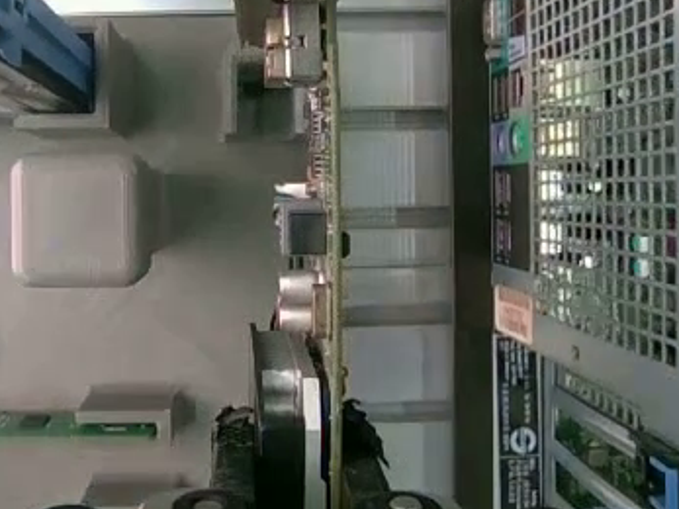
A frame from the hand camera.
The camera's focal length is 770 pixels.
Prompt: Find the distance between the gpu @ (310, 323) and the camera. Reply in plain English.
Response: It's about 6 inches away.

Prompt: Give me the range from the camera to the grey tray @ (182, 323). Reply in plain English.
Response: 12 inches, roughly.

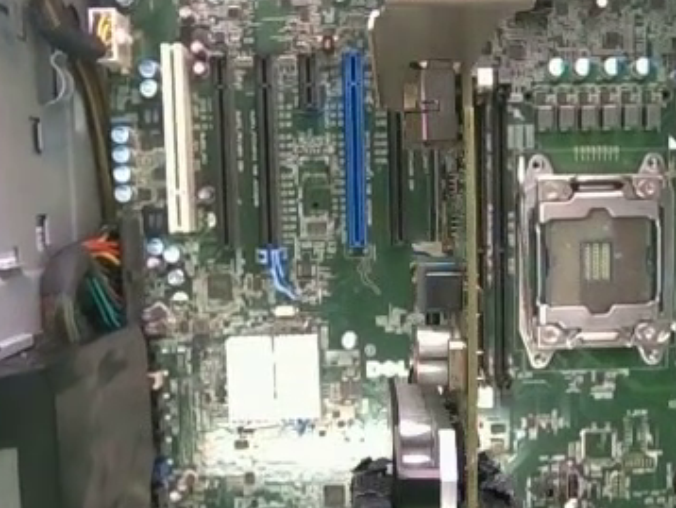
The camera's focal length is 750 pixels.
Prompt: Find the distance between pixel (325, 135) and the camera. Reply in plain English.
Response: It's about 14 inches away.

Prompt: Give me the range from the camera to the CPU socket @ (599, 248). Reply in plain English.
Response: 14 inches, roughly.

